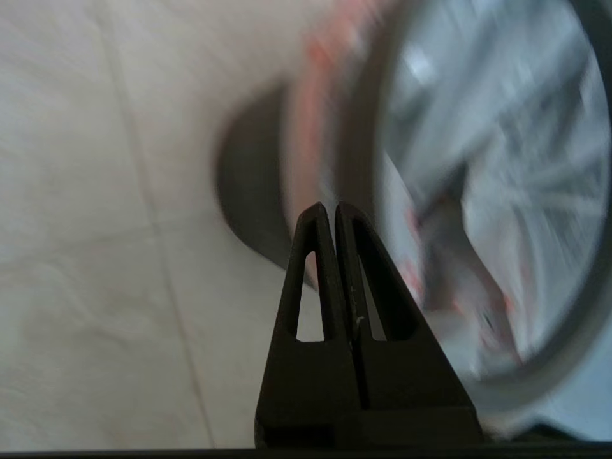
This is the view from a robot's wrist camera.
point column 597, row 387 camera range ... 88.0cm
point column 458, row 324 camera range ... 26.5cm
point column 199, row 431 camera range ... 46.0cm
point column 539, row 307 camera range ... 28.4cm
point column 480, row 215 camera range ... 32.4cm
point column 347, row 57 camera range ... 17.0cm
